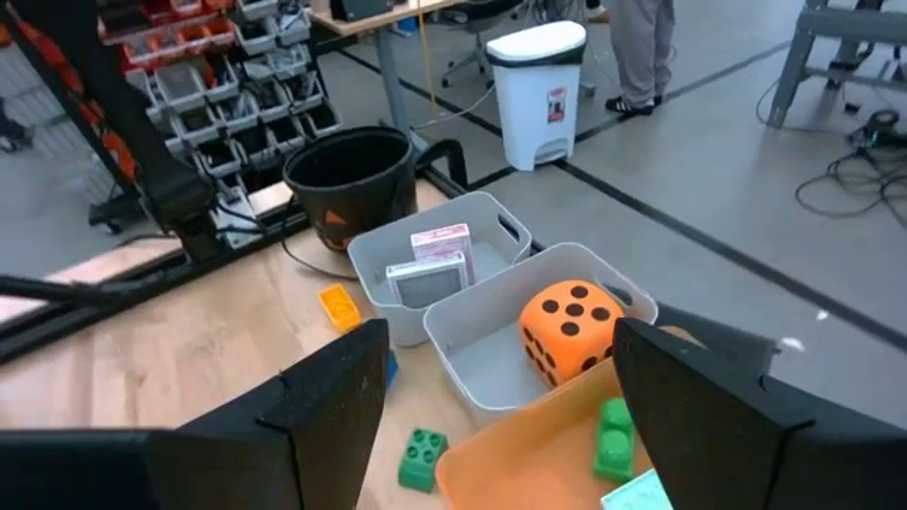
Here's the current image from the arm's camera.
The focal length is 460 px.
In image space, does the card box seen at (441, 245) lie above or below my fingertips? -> above
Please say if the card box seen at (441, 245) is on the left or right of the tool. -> left
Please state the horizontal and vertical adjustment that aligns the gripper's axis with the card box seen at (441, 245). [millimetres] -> left 28 millimetres; down 115 millimetres
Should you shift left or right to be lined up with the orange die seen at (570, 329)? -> right
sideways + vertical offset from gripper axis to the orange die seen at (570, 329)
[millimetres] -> right 93 millimetres; down 151 millimetres
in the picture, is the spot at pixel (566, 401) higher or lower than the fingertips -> lower
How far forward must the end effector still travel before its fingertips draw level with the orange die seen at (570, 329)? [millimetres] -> 270 millimetres
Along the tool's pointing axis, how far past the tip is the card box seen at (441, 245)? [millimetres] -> 398 millimetres
